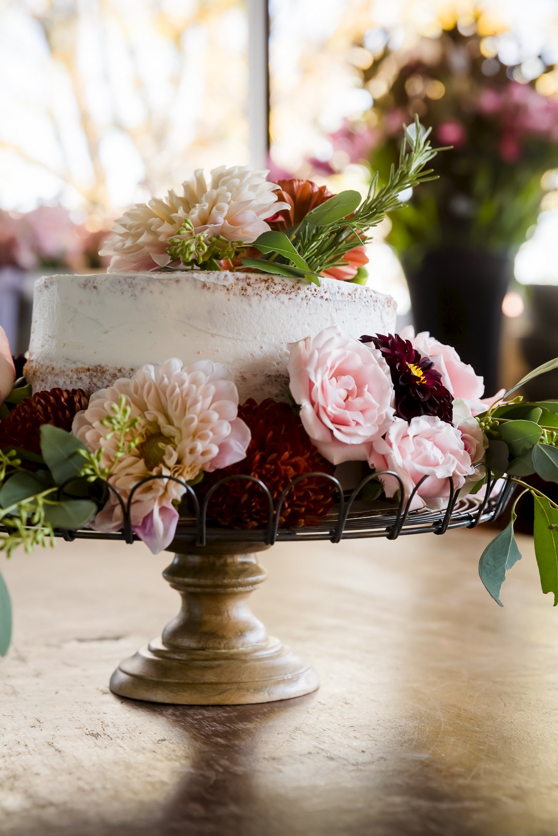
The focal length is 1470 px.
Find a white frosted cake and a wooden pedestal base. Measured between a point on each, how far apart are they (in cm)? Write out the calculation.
White frosted cake: at (188, 325), depth: about 84.0 cm
Wooden pedestal base: at (214, 640), depth: about 91.8 cm
Difference in the image plane: about 19.3 cm
Depth difference = 91.8 - 84.0 = 7.8 cm
Distance = sqrt(difference in the image plane^2 + depth difference^2) = sqrt(19.3^2 + 7.8^2) = 20.8 cm
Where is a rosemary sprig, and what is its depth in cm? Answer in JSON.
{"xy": [371, 208], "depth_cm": 85.7}
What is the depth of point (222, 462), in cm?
77.0
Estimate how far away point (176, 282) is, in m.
0.839
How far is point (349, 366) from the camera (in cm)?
80.2
